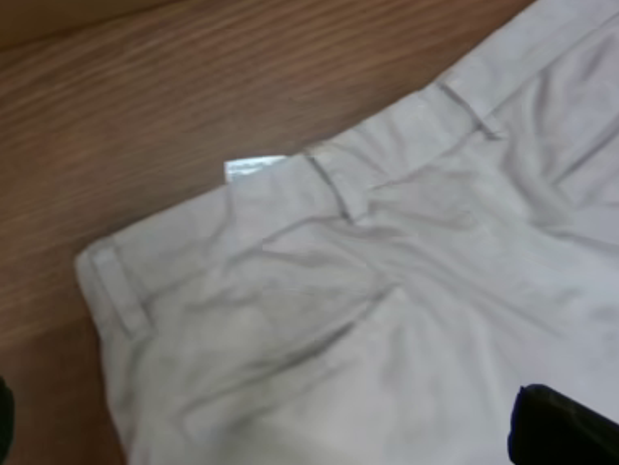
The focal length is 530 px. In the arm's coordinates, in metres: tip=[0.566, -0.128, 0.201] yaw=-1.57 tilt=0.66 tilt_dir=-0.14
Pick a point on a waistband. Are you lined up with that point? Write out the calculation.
Waistband: at (315, 187)
Going straight down, the gripper lands at: (223, 350)
Offset right in the picture ≈ 0.052 m
Offset up in the picture ≈ 0.095 m
Picture right, in the arm's axes = (cos(yaw), sin(yaw)) = (cos(-1.57), sin(-1.57)) = (0.001, -1.000)
Picture up, in the arm's axes = (-sin(yaw), cos(yaw)) = (1.000, 0.001)
Move = offset right · picture right + offset up · picture up = 0.052 · (0.001, -1.000) + 0.095 · (1.000, 0.001) = (0.095, -0.052) m
New position = tip + move = (0.566, -0.128) + (0.095, -0.052) = (0.661, -0.180) m
Distance to move = √(0.095² + (-0.052)²) = 0.108 m
Lined up (within 0.02 m)? 0.108 ≥ 0.02, so no
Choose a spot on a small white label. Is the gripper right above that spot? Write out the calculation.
Small white label: at (239, 167)
Going straight down, the gripper lands at: (223, 350)
Offset right in the picture ≈ 0.006 m
Offset up in the picture ≈ 0.105 m
Picture right, in the arm's axes = (cos(yaw), sin(yaw)) = (cos(-1.57), sin(-1.57)) = (0.001, -1.000)
Picture up, in the arm's axes = (-sin(yaw), cos(yaw)) = (1.000, 0.001)
Move = offset right · picture right + offset up · picture up = 0.006 · (0.001, -1.000) + 0.105 · (1.000, 0.001) = (0.105, -0.006) m
New position = tip + move = (0.566, -0.128) + (0.105, -0.006) = (0.671, -0.134) m
Distance to move = √(0.105² + (-0.006)²) = 0.105 m
Lined up (within 0.02 m)? 0.105 ≥ 0.02, so no
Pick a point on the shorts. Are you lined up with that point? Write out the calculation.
Shorts: at (519, 238)
Going straight down, the gripper lands at: (223, 350)
Offset right in the picture ≈ 0.179 m
Offset up in the picture ≈ 0.067 m
Picture right, in the arm's axes = (cos(yaw), sin(yaw)) = (cos(-1.57), sin(-1.57)) = (0.001, -1.000)
Picture up, in the arm's axes = (-sin(yaw), cos(yaw)) = (1.000, 0.001)
Move = offset right · picture right + offset up · picture up = 0.179 · (0.001, -1.000) + 0.067 · (1.000, 0.001) = (0.067, -0.179) m
New position = tip + move = (0.566, -0.128) + (0.067, -0.179) = (0.633, -0.307) m
Distance to move = √(0.067² + (-0.179)²) = 0.191 m
Lined up (within 0.02 m)? 0.191 ≥ 0.02, so no
